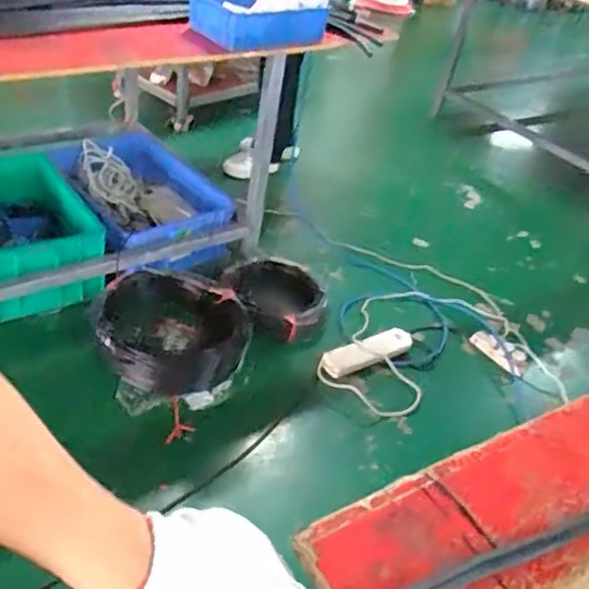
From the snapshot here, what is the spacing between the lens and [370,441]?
1.61m

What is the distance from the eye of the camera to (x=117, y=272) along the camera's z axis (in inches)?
69.66

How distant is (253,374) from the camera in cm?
168.9

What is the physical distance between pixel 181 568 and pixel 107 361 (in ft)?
4.11

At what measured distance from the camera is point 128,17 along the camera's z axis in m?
1.50

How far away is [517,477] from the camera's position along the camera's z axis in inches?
22.98

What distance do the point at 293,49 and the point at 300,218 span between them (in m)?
0.90

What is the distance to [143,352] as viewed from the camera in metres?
1.57

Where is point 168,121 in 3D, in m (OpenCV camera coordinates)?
(-0.557, -0.752, 2.800)

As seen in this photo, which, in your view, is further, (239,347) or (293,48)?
(239,347)

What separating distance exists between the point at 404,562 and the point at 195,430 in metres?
1.05

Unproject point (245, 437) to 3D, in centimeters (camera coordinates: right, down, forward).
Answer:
(-12.2, 35.8, 155.1)

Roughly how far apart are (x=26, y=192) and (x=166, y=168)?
0.54 m

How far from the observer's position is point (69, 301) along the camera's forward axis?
1767 millimetres

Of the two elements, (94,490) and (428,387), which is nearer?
(94,490)

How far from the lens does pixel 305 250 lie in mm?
2261

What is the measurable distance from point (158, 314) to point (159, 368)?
0.598 feet

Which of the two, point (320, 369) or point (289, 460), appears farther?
point (320, 369)

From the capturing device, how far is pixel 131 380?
1559 millimetres

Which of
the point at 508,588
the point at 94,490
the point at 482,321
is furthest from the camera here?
the point at 482,321

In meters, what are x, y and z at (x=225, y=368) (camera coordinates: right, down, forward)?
(-0.187, 0.198, 1.677)

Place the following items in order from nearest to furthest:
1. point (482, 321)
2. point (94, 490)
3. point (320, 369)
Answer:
1. point (94, 490)
2. point (320, 369)
3. point (482, 321)

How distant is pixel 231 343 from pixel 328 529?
122.8 centimetres
